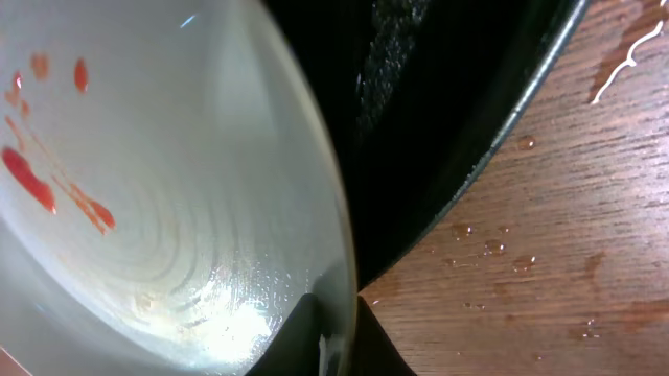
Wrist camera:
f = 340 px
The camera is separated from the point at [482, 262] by 10 cm.
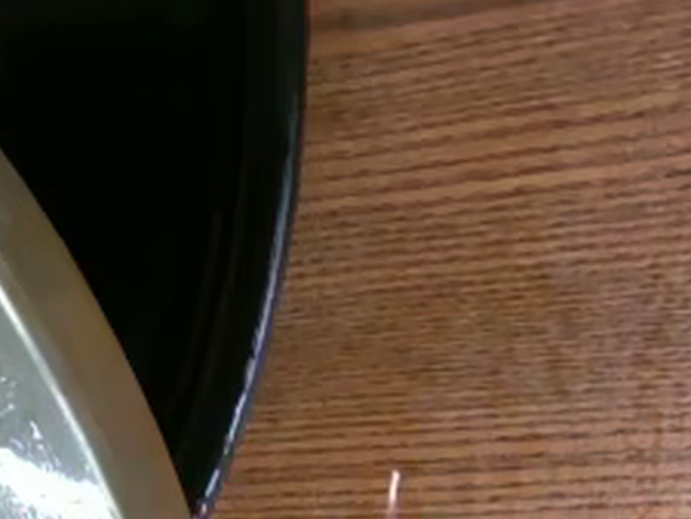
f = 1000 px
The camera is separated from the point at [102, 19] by 17 cm.
